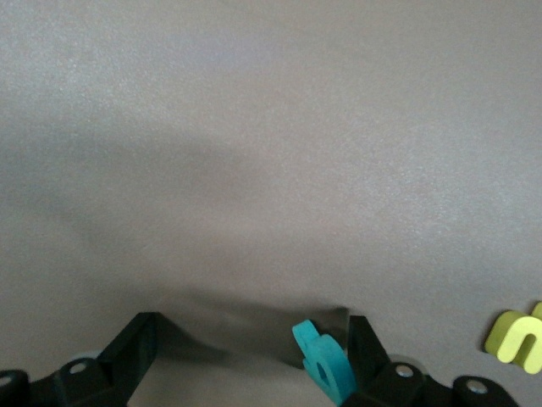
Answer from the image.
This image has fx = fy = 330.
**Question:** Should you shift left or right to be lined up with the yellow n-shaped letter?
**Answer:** Right.

